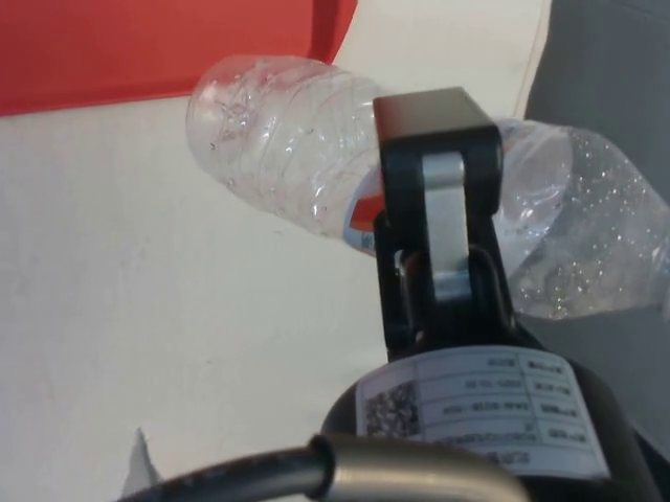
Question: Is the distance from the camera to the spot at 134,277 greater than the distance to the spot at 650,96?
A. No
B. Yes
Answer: A.

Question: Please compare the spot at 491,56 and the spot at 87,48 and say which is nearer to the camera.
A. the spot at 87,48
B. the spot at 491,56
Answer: A.

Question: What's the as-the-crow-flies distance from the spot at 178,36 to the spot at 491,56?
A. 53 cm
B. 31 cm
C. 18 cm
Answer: B.

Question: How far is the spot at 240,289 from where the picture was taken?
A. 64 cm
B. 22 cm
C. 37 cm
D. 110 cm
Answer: A.

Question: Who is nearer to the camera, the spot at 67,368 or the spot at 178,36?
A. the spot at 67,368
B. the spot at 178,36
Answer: B.

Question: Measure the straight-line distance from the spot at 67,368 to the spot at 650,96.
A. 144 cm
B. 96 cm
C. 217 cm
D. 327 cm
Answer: B.

